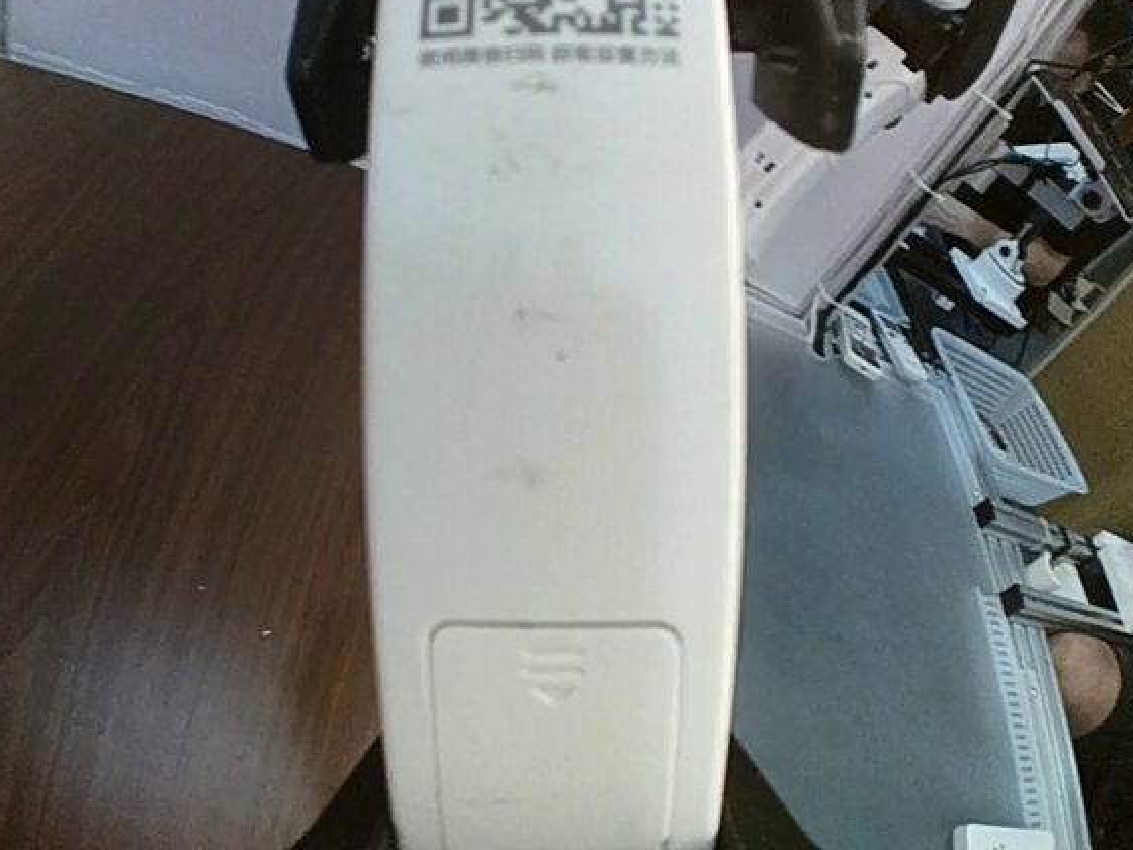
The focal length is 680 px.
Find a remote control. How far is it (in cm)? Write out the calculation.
Position in the image: (543, 385)
Opposite edges: (365, 364), (743, 364)
Span in pixels = 743 - 365 = 378 px
Real span: about 3.3 cm
Distance = focal length * real span / span in pixels = 680 * 3.3 / 378 = 5.9 cm
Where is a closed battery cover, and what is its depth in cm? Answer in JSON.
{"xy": [553, 691], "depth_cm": 5.8}
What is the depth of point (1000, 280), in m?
1.091
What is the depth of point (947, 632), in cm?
52.1
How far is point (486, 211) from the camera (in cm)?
5.7
